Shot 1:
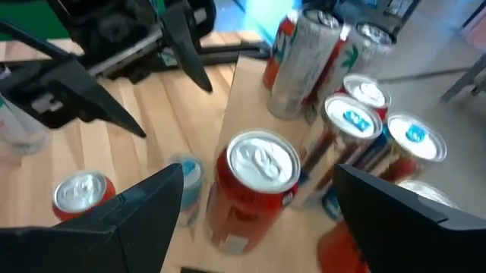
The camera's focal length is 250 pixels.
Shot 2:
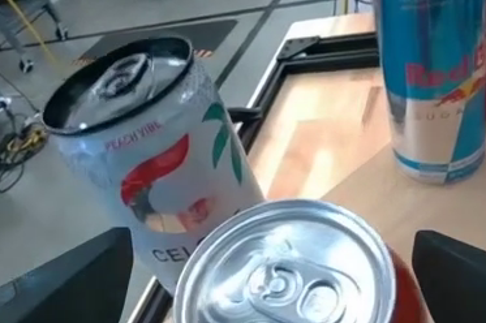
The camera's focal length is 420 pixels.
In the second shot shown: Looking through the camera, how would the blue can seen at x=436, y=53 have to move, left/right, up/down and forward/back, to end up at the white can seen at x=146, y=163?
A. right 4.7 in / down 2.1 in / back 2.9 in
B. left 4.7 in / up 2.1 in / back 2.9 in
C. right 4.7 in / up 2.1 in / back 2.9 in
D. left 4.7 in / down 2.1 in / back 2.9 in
D
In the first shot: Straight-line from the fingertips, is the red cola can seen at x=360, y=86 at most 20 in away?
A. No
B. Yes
B
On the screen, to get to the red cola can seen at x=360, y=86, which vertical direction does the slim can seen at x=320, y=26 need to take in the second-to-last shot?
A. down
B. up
A
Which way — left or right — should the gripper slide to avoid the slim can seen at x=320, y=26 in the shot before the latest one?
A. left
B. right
A
